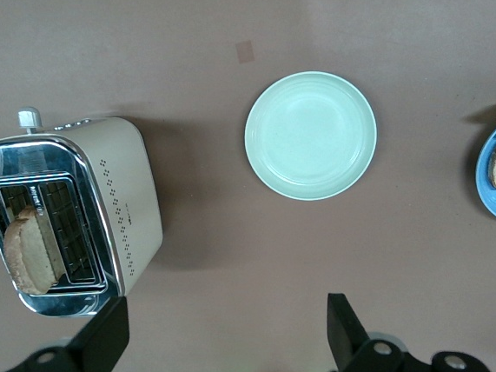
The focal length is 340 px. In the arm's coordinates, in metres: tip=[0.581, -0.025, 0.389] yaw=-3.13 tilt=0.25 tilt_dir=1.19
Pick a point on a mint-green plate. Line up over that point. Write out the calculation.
Mint-green plate: pixel (311, 132)
Spot straight below the gripper: (267, 137)
Gap right in the picture ≈ 0.069 m
Gap up in the picture ≈ 0.007 m
Picture right, in the arm's axes = (cos(yaw), sin(yaw)) = (cos(-3.13), sin(-3.13)) = (-1.000, -0.012)
Picture up, in the arm's axes = (-sin(yaw), cos(yaw)) = (0.012, -1.000)
Move = gap right × picture right + gap up × picture up = 0.069 × (-1.000, -0.012) + 0.007 × (0.012, -1.000) = (-0.069, -0.008) m
Target = tip + move = (0.581, -0.025) + (-0.069, -0.008) = (0.512, -0.033) m
Distance to move = √((-0.069)² + (-0.008)²) = 0.069 m
Already lined up (within 0.02 m)? 0.069 ≥ 0.02, so no
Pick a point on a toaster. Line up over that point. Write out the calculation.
Toaster: pixel (81, 171)
Spot straight below the gripper: (267, 137)
Gap right in the picture ≈ -0.207 m
Gap up in the picture ≈ -0.004 m
Picture right, in the arm's axes = (cos(yaw), sin(yaw)) = (cos(-3.13), sin(-3.13)) = (-1.000, -0.012)
Picture up, in the arm's axes = (-sin(yaw), cos(yaw)) = (0.012, -1.000)
Move = gap right × picture right + gap up × picture up = -0.207 × (-1.000, -0.012) + (-0.004) × (0.012, -1.000) = (0.207, 0.006) m
Target = tip + move = (0.581, -0.025) + (0.207, 0.006) = (0.788, -0.019) m
Distance to move = √(0.207² + 0.006²) = 0.207 m
Already lined up (within 0.02 m)? 0.207 ≥ 0.02, so no
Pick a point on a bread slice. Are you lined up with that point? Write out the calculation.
Bread slice: pixel (31, 251)
Spot straight below the gripper: (267, 137)
Gap right in the picture ≈ -0.269 m
Gap up in the picture ≈ -0.094 m
Picture right, in the arm's axes = (cos(yaw), sin(yaw)) = (cos(-3.13), sin(-3.13)) = (-1.000, -0.012)
Picture up, in the arm's axes = (-sin(yaw), cos(yaw)) = (0.012, -1.000)
Move = gap right × picture right + gap up × picture up = -0.269 × (-1.000, -0.012) + (-0.094) × (0.012, -1.000) = (0.268, 0.097) m
Target = tip + move = (0.581, -0.025) + (0.268, 0.097) = (0.849, 0.072) m
Distance to move = √(0.268² + 0.097²) = 0.285 m
Lined up (within 0.02 m)? 0.285 ≥ 0.02, so no
